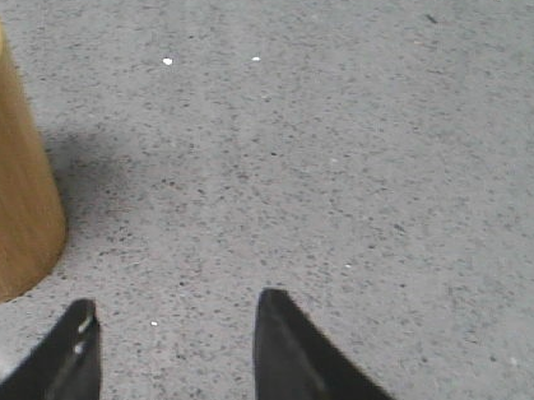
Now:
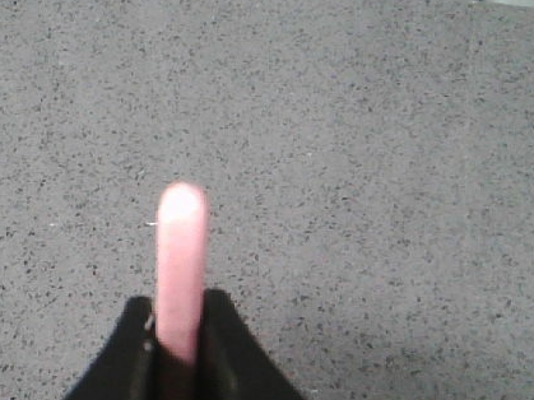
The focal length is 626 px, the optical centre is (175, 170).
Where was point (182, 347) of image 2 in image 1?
moved
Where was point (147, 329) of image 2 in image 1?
on the gripper
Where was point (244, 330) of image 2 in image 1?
on the gripper
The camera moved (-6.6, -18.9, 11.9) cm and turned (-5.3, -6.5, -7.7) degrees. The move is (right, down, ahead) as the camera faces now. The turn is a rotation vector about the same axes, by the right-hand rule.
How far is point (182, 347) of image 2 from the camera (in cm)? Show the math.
Match in image 1: it moved, so can't triangulate
Depth by eye ≈ 9.4 cm
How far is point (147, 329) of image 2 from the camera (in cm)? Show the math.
Match in image 1: it moves with the camera, so can't triangulate
Depth by eye ≈ 9.7 cm
